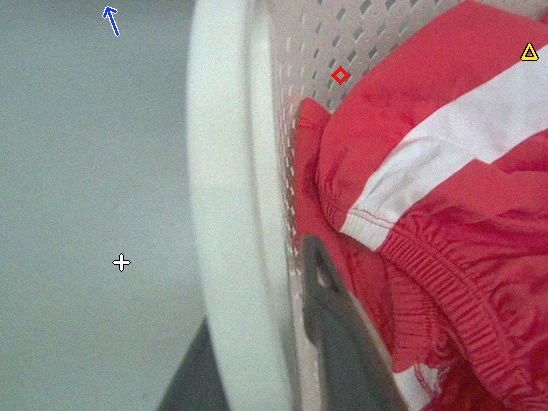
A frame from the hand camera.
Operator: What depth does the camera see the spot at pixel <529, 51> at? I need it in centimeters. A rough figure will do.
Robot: 15
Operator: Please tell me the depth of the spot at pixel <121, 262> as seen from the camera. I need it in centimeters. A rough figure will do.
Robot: 23
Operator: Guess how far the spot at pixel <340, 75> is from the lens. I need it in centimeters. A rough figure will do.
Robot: 18
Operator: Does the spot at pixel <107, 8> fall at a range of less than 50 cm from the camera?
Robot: yes
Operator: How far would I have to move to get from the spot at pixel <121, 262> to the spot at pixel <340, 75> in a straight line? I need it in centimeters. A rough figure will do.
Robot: 18
